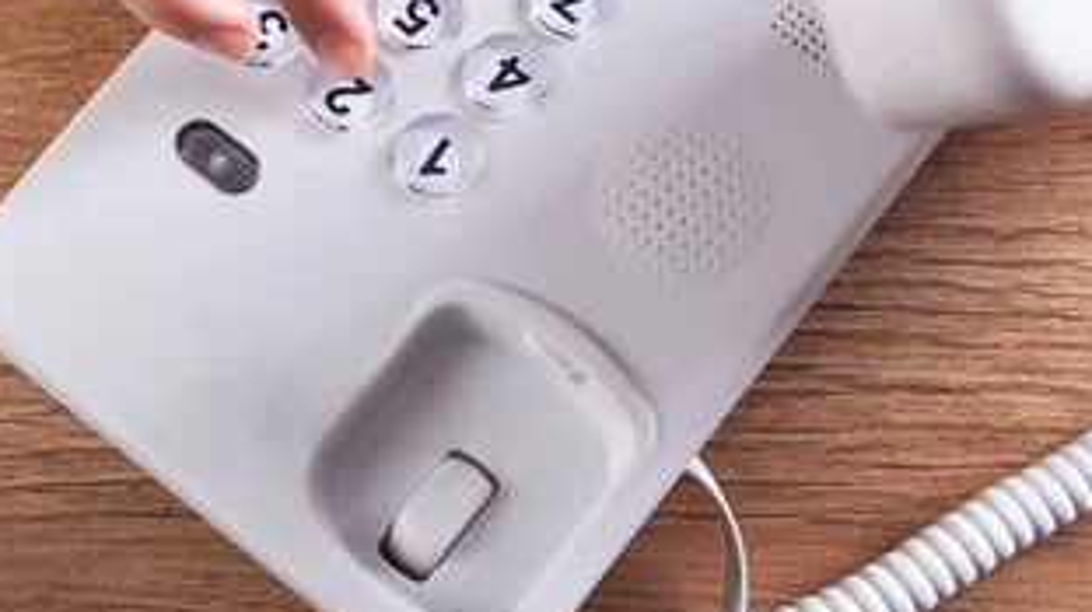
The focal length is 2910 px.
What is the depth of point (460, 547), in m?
0.633
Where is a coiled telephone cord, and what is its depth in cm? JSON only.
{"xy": [1044, 487], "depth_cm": 65.8}
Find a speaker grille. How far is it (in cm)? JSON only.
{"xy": [684, 204], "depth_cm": 64.7}
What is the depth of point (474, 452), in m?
0.639
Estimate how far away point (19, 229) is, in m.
0.647
